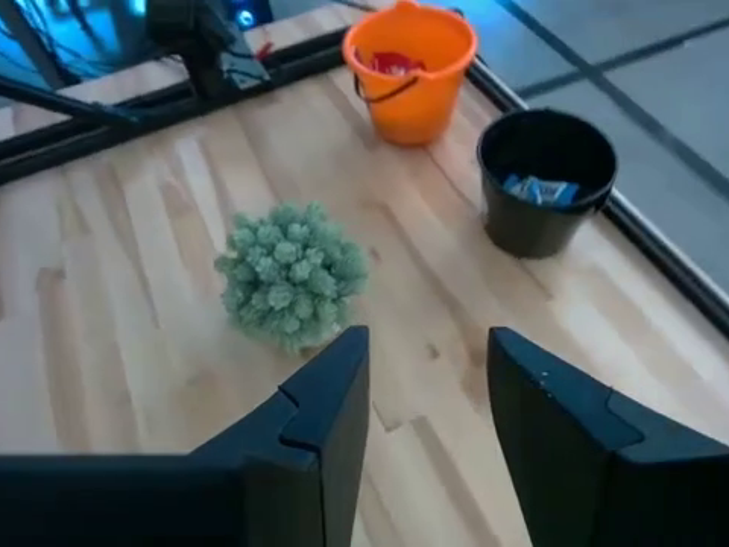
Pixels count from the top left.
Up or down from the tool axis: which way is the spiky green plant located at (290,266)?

The gripper should go down.

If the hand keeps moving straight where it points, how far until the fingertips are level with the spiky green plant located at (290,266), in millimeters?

Around 312 mm forward.

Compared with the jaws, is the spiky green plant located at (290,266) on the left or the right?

That's left.

